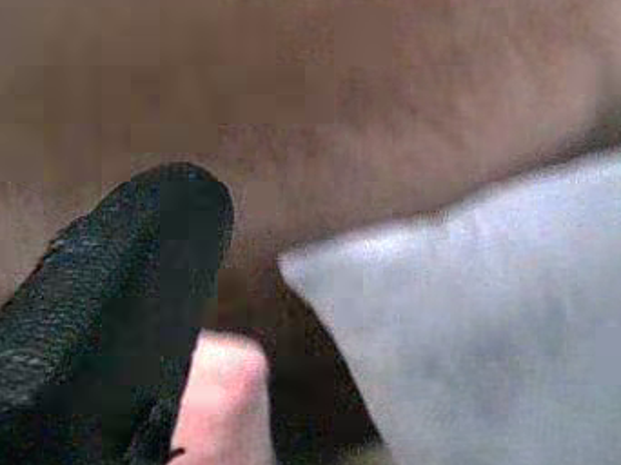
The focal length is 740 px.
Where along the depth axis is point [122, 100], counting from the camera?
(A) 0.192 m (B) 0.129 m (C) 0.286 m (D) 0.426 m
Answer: D
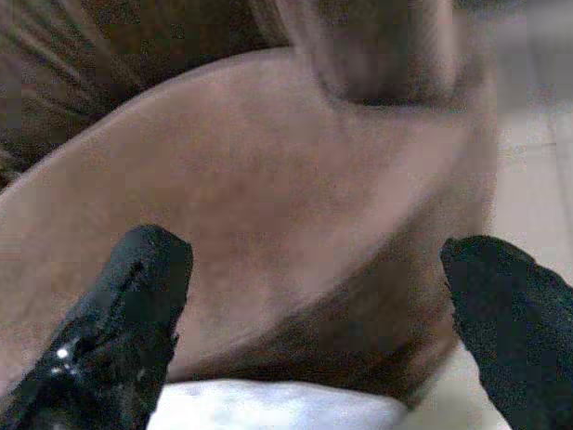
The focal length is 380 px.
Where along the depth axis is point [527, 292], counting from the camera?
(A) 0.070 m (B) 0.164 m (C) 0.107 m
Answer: A
